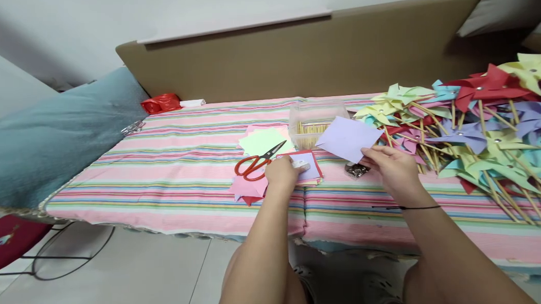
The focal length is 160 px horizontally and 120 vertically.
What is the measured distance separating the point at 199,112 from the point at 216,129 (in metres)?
0.238

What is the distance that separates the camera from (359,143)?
0.312 meters

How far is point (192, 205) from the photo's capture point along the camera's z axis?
1.427ft

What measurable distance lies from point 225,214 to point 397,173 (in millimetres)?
373

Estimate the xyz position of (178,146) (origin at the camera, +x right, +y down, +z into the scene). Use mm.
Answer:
(-344, -28, 618)

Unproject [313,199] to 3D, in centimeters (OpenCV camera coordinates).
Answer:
(10.4, 14.9, 41.1)

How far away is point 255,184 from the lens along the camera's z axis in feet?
1.467

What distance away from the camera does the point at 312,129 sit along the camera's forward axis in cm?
56.7

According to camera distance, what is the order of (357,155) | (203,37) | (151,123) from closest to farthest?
(357,155) → (203,37) → (151,123)

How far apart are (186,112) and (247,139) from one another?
478 mm

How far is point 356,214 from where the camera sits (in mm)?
361

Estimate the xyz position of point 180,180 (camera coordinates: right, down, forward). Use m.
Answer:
(-0.265, 0.107, 0.496)

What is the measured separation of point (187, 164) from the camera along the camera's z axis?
0.534 meters

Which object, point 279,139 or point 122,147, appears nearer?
point 279,139

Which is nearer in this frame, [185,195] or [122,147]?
[185,195]

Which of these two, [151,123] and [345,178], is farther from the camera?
[151,123]

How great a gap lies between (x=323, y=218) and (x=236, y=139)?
0.402m

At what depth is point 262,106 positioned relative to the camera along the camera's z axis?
2.382 feet

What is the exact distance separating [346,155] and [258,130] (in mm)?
354

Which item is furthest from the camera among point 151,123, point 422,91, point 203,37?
point 151,123

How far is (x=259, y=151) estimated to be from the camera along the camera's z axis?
524 mm

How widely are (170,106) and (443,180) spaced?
43.01 inches

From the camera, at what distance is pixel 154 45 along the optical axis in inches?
25.57
